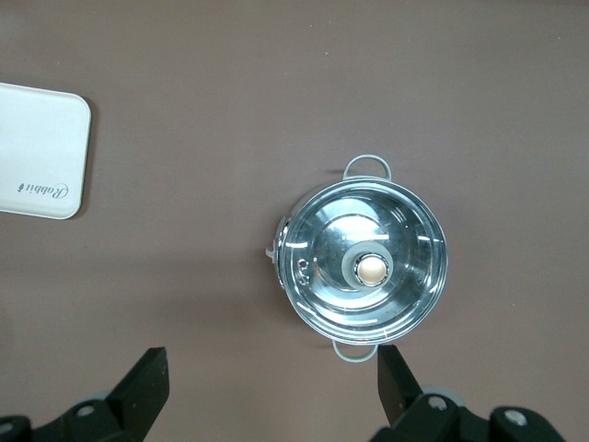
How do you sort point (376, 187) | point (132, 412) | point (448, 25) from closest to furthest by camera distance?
1. point (132, 412)
2. point (376, 187)
3. point (448, 25)

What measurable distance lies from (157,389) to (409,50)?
0.656m

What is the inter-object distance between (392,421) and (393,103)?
58.6 centimetres

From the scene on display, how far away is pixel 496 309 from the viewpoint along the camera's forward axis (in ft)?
2.125

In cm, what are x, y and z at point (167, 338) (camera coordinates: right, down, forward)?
(-23.6, 21.1, 64.5)

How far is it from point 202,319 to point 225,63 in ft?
1.497

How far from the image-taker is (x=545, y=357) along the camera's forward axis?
0.653 metres

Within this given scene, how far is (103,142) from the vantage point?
624 mm

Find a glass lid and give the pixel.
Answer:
(363,267)

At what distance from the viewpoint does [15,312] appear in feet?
2.096

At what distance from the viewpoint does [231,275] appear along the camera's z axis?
64.0 cm

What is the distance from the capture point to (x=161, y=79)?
2.029 feet

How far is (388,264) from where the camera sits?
473 millimetres

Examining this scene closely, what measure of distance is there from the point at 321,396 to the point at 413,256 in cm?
31.3

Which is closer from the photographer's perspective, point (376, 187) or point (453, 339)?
point (376, 187)

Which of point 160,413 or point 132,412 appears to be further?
point 160,413

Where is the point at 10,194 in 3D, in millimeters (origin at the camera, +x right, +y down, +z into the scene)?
(-505, -49, 622)

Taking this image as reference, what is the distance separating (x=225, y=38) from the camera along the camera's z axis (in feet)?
2.020
